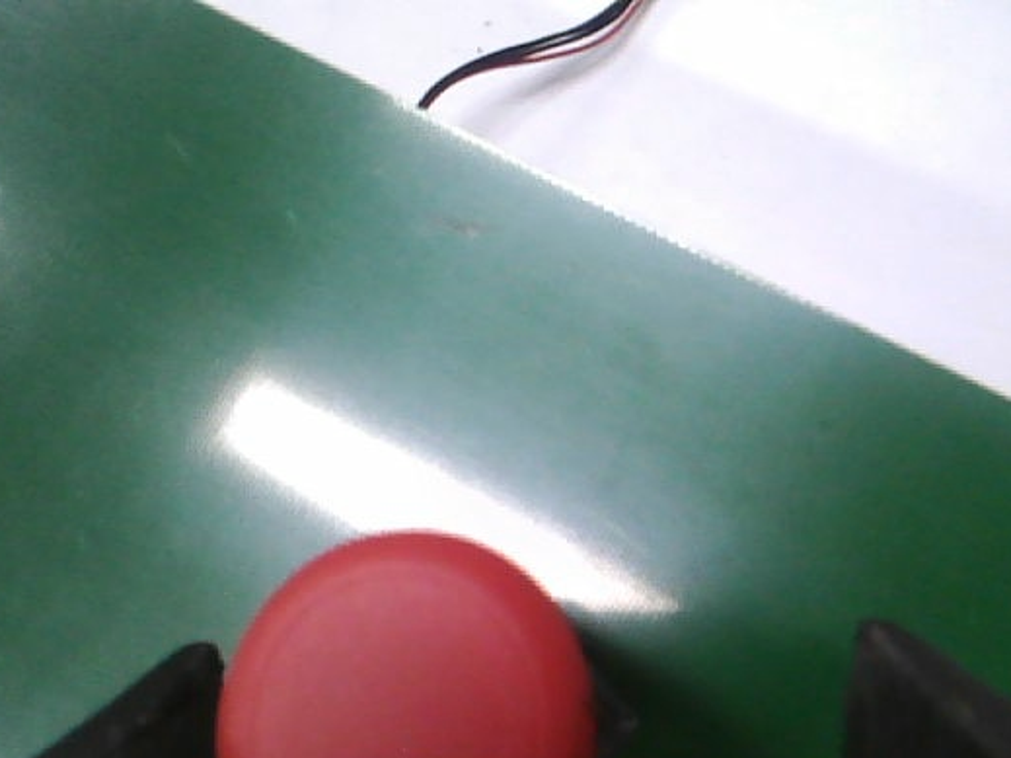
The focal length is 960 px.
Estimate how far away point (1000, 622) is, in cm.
16.1
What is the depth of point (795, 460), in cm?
17.0
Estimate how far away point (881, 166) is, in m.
0.26
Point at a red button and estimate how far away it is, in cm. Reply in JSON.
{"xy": [408, 735], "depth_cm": 8.8}
